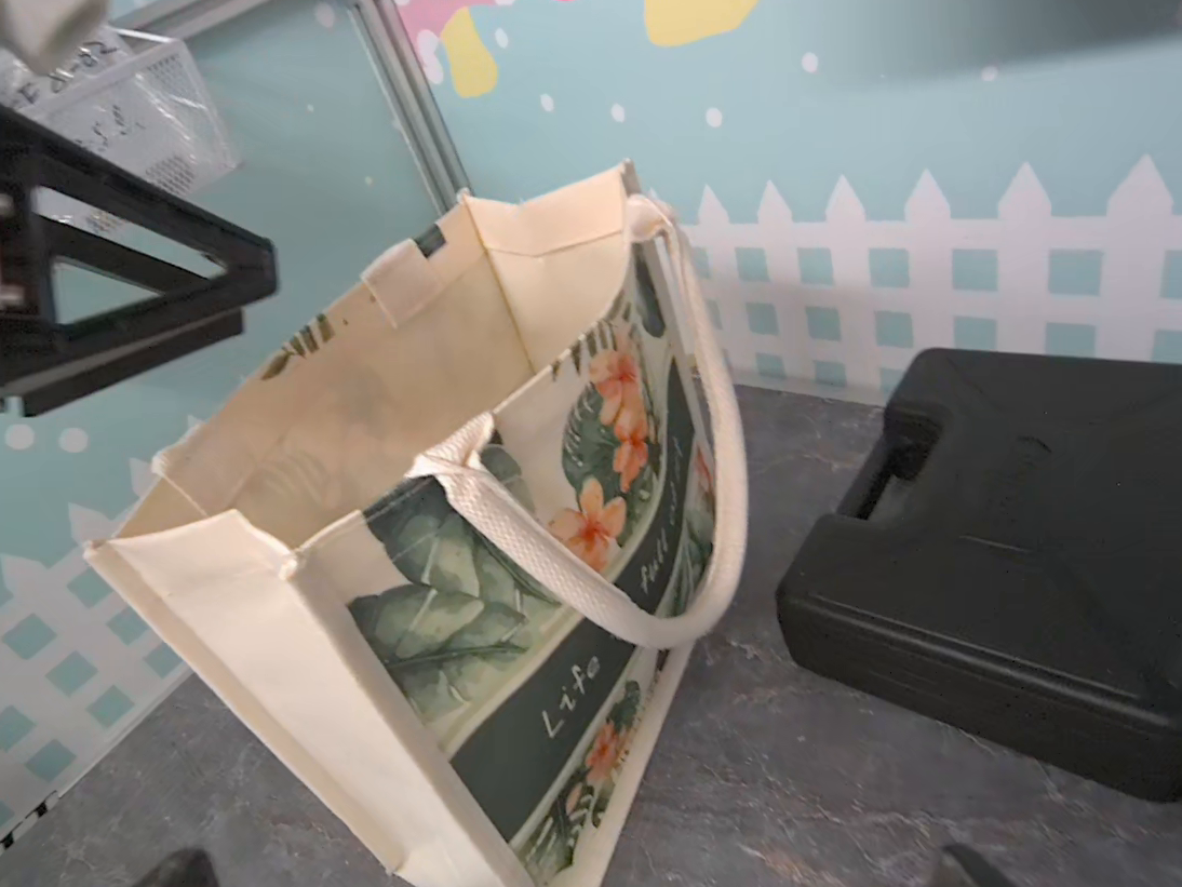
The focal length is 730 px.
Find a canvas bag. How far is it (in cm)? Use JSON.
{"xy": [430, 551], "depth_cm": 26.5}
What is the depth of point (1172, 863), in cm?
30.7
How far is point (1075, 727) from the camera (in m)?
0.32
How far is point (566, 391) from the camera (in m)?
0.28
